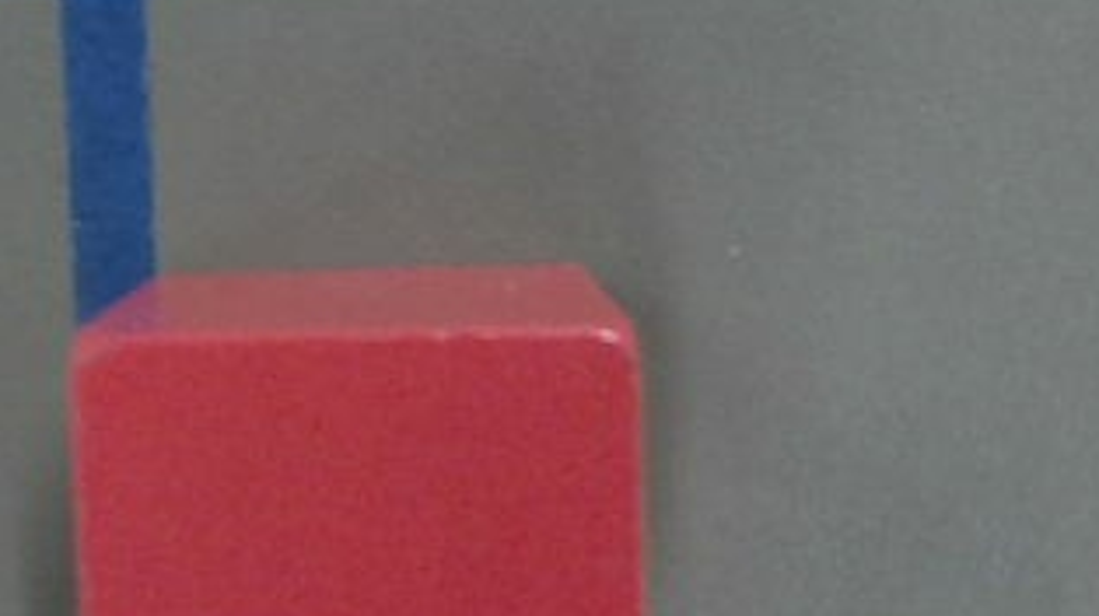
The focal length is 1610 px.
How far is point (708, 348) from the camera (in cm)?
19.0
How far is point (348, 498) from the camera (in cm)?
14.0
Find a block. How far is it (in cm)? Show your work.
Position in the image: (355, 484)
Opposite edges: (80, 573), (637, 562)
Apparent size = √((637 − 80)² + (573 − 562)²) = 557 px
Actual size ≈ 4.9 cm
Distance = focal length × actual size / apparent size = 1610 × 4.9 / 557 = 14.2 cm
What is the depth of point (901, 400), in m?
0.190
